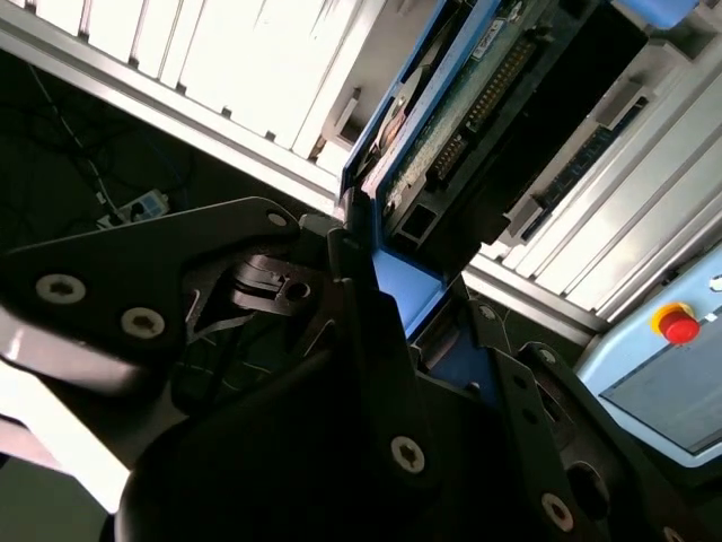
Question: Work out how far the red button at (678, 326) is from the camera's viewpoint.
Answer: 39.1 cm

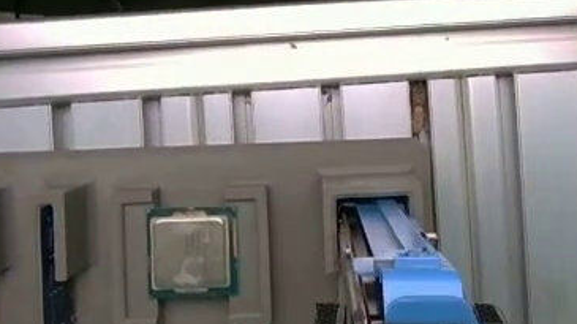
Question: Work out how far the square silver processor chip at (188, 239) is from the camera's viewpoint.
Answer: 25.6 cm

